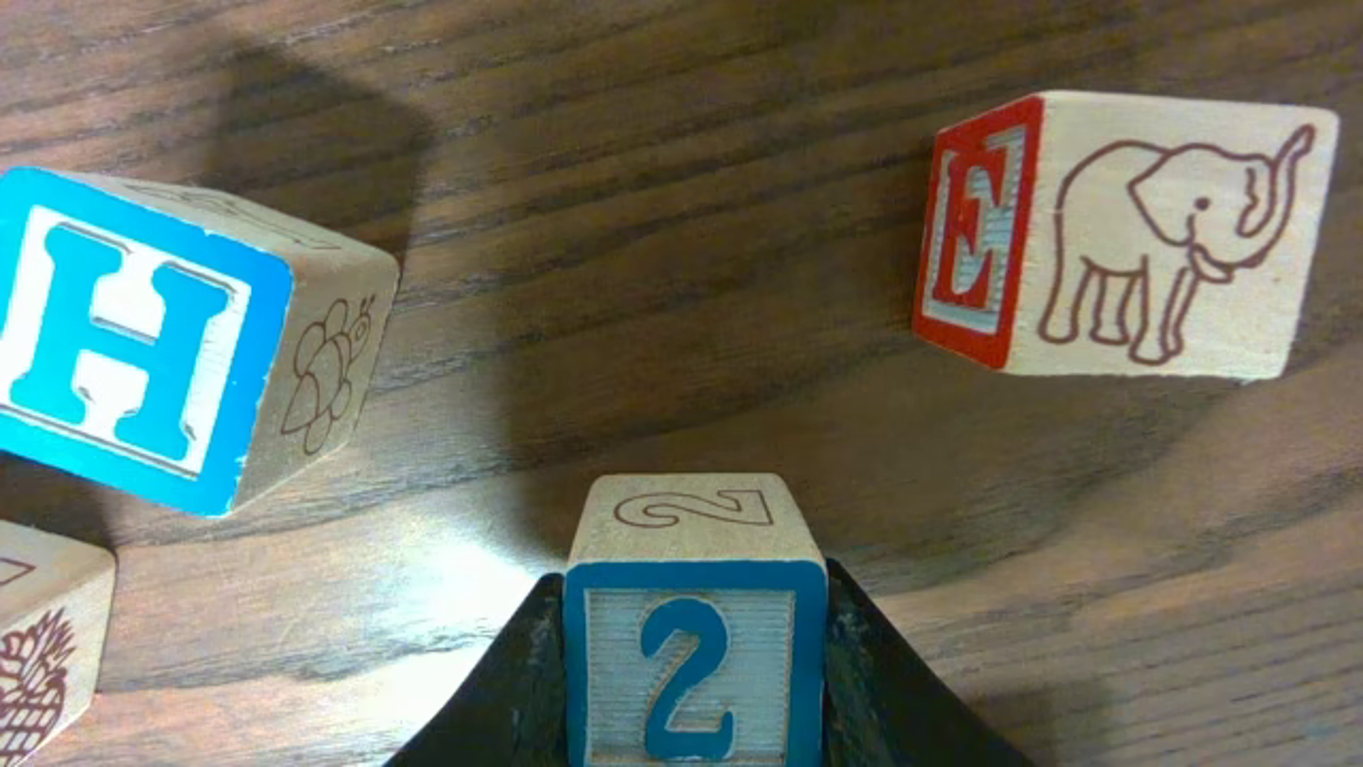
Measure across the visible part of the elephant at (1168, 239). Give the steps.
Real size: about 2.2 cm
Edges: (1139, 363), (1191, 143)
Size in the image = sqrt((1191 - 1139)^2 + (363 - 143)^2) = 226 px
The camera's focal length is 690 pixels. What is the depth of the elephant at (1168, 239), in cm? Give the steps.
Distance = focal length * real size / size in the image = 690 * 2.2 / 226 = 6.7 cm
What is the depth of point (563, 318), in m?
0.10
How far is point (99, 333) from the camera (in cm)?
6.9
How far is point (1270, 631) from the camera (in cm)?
11.0
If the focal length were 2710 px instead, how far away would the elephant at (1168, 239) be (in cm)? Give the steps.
Distance = focal length * real size / size in the image = 2710 * 2.2 / 226 = 26.4 cm
